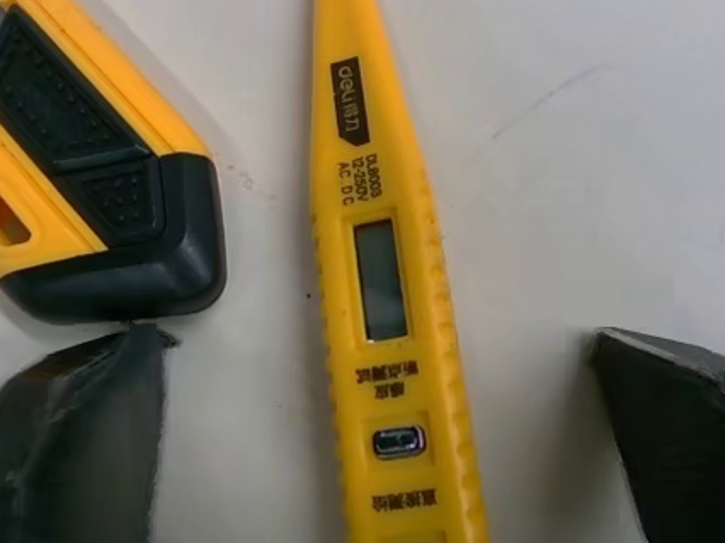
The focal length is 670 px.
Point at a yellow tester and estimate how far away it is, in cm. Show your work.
Pixel: (417, 521)
Endpoints: (321, 281), (443, 268)
Size in the image = √((443 - 321)² + (281 - 268)²) = 123 px
True size ≈ 1.7 cm
Distance = focal length × true size / size in the image = 670 × 1.7 / 123 = 9.3 cm
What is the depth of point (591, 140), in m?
0.11
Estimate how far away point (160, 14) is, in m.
0.11
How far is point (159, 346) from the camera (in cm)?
9.0
